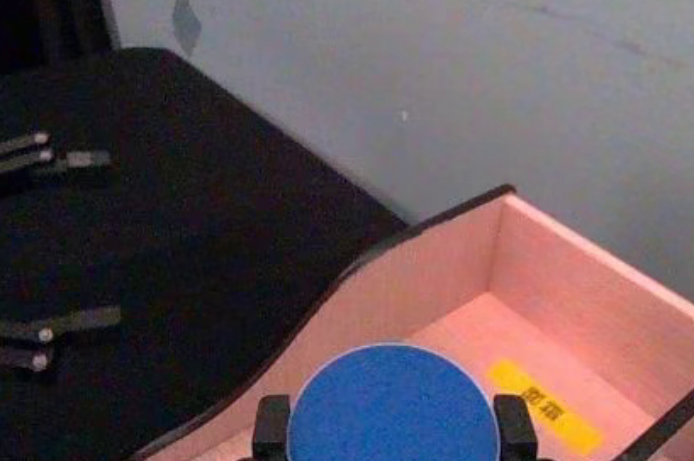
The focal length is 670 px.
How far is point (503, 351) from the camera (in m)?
0.283
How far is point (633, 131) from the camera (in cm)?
32.6
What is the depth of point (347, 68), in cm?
49.7
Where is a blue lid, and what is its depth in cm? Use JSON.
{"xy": [392, 429], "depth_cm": 14.8}
